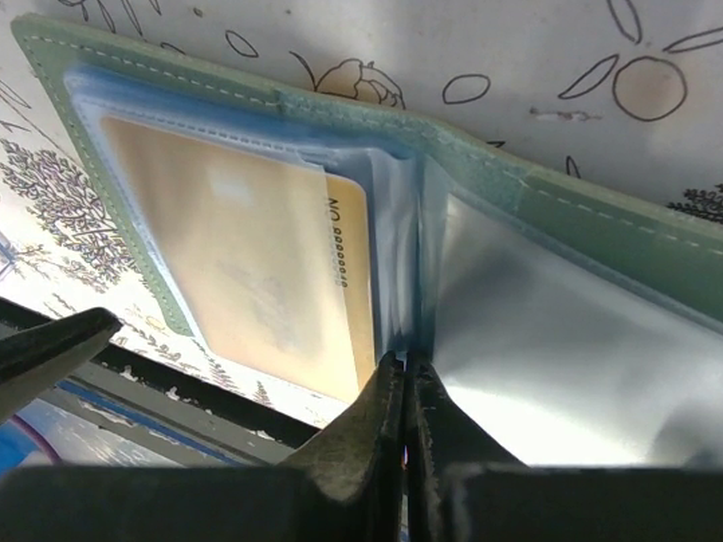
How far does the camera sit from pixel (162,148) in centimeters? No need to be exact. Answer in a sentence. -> Its depth is about 11 cm.
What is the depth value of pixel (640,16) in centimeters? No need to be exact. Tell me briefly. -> Close to 7 cm.
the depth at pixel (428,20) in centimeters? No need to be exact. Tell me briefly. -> 8 cm or so.
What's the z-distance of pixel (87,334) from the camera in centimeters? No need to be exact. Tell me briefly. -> 13 cm.
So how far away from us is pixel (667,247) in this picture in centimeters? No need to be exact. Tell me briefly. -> About 9 cm.
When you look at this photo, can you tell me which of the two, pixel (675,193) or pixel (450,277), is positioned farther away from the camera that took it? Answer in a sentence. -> It's pixel (450,277).
